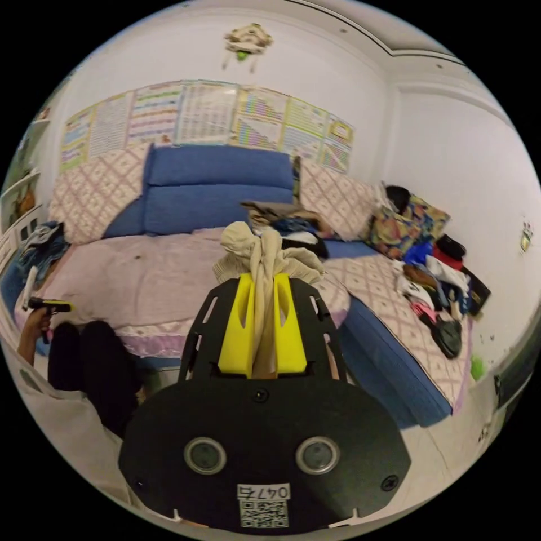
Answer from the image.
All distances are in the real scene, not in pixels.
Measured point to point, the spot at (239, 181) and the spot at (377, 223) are 1.50 m apart.
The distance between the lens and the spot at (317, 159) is 1.56 m.
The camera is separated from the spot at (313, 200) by 1.30 m.
